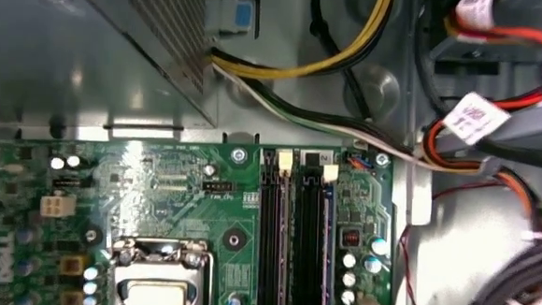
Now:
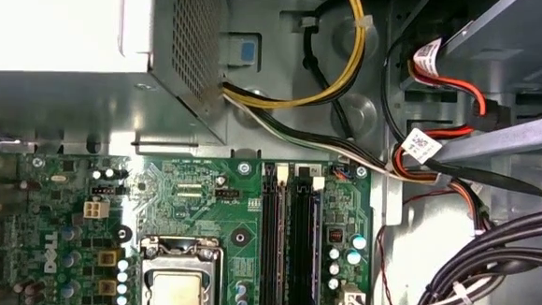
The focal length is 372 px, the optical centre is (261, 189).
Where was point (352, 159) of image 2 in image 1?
[371, 144]
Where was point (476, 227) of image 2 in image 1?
[534, 229]
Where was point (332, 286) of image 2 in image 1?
[346, 300]
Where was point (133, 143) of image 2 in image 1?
[105, 126]
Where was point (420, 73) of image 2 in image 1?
[467, 27]
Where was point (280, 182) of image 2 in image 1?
[283, 172]
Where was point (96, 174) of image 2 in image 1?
[57, 163]
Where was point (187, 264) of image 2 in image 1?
[169, 272]
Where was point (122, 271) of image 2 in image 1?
[90, 281]
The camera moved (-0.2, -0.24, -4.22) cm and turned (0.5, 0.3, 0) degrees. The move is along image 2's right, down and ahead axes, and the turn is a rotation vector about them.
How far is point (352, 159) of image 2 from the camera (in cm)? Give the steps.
Same point in image 1: (371, 144)
Lens distortion: small
With the camera's turn undone = (371, 144) rotated by (-0.5, -0.3, 0) degrees = (369, 147)
Shift in x = 369 - 352 = 17 px
Pixels from centre = 369 - 261 = 108 px
Depth = (focal length × move right - pixels from centre × move ahead) / shift = (372 × (-0.2) - 108 × (-4.22)) / 17 = (-74.4 - (-455.76)) / 17 = 381.36 / 17 = 22.4 cm
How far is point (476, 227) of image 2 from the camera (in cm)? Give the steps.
Same point in image 1: (534, 229)
Lens distortion: small
With the camera's turn undone = (534, 229) rotated by (-0.5, -0.3, 0) degrees = (531, 232)
Shift in x = 531 - 476 = 55 px
Pixels from centre = 531 - 261 = 270 px
Depth = (focal length × move right - pixels from centre × move ahead) / shift = (372 × (-0.2) - 270 × (-4.22)) / 55 = (-74.4 - (-1139.4)) / 55 = 1065 / 55 = 19.4 cm
